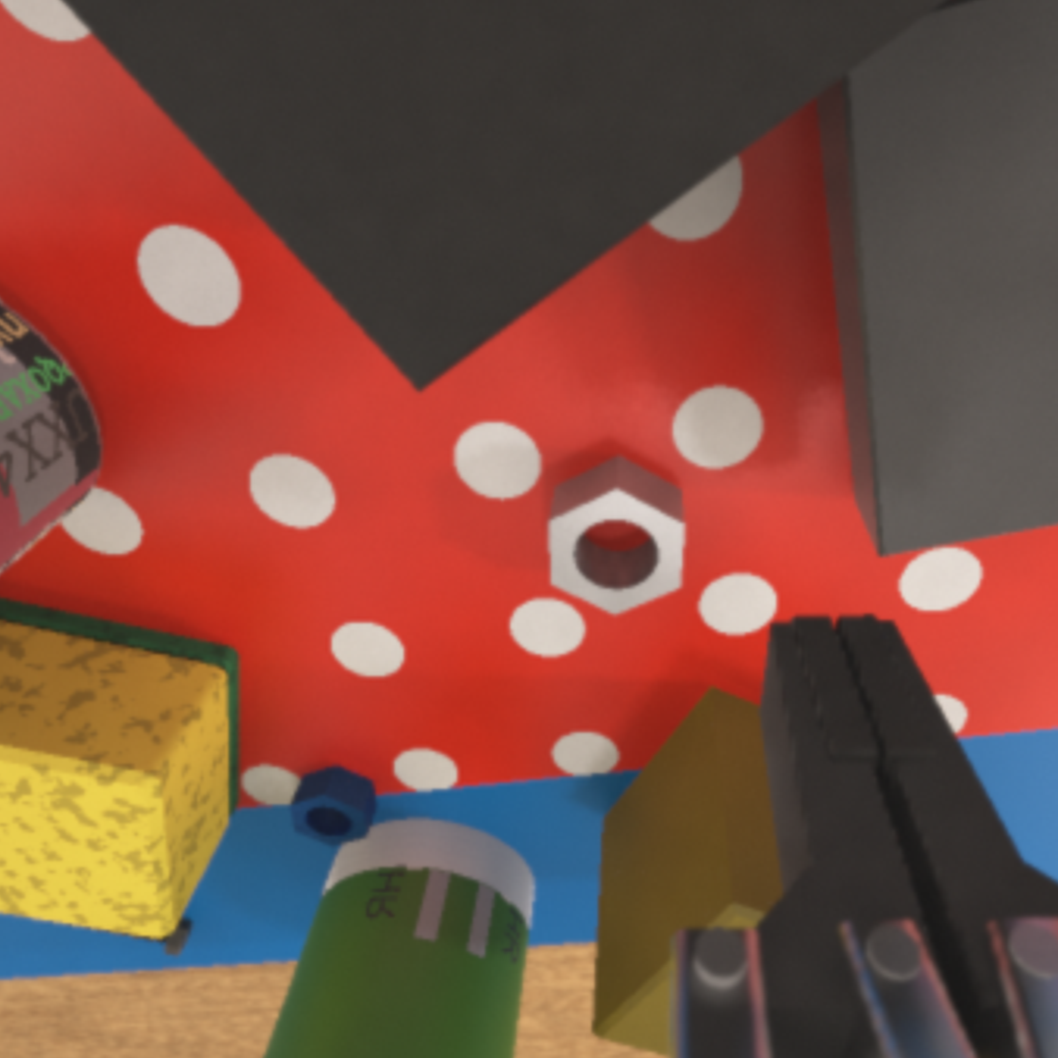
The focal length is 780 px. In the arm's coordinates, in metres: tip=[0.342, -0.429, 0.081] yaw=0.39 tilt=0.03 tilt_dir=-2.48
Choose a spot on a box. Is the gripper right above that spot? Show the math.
Box: at (1056, 226)
Where the gripper would land: (774, 489)
Gap right in the picture ≈ 0.030 m
Gap up in the picture ≈ 0.055 m
Picture right, in the arm's axes = (cos(yaw), sin(yaw)) = (cos(0.39), sin(0.39)) = (0.925, 0.380)
Picture up, in the arm's axes = (-sin(yaw), cos(yaw)) = (-0.380, 0.925)
Move = gap right · picture right + gap up · picture up = 0.030 · (0.925, 0.380) + 0.055 · (-0.380, 0.925) = (0.007, 0.062) m
Target = tip + move = (0.342, -0.429) + (0.007, 0.062) = (0.349, -0.367) m
Distance to move = √(0.007² + 0.062²) = 0.062 m
Lined up (within 0.02 m)? 0.062 ≥ 0.02, so no
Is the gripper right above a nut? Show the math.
Nut: at (618, 568)
Where the gripper would land: (774, 489)
Gap right in the picture ≈ -0.032 m
Gap up in the picture ≈ -0.015 m
Picture right, in the arm's axes = (cos(yaw), sin(yaw)) = (cos(0.39), sin(0.39)) = (0.925, 0.380)
Picture up, in the arm's axes = (-sin(yaw), cos(yaw)) = (-0.380, 0.925)
Move = gap right · picture right + gap up · picture up = -0.032 · (0.925, 0.380) + (-0.015) · (-0.380, 0.925) = (-0.024, -0.026) m
Target = tip + move = (0.342, -0.429) + (-0.024, -0.026) = (0.318, -0.455) m
Distance to move = √((-0.024)² + (-0.026)²) = 0.035 m
Lined up (within 0.02 m)? 0.035 ≥ 0.02, so no
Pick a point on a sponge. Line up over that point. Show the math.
Sponge: at (20, 771)
Where the gripper would land: (774, 489)
Gap right in the picture ≈ -0.148 m
Gap up in the picture ≈ -0.039 m
Picture right, in the arm's axes = (cos(yaw), sin(yaw)) = (cos(0.39), sin(0.39)) = (0.925, 0.380)
Picture up, in the arm's axes = (-sin(yaw), cos(yaw)) = (-0.380, 0.925)
Move = gap right · picture right + gap up · picture up = -0.148 · (0.925, 0.380) + (-0.039) · (-0.380, 0.925) = (-0.122, -0.092) m
Target = tip + move = (0.342, -0.429) + (-0.122, -0.092) = (0.220, -0.521) m
Distance to move = √((-0.122)² + (-0.092)²) = 0.153 m
Lined up already (within 0.02 m)? 0.153 ≥ 0.02, so no
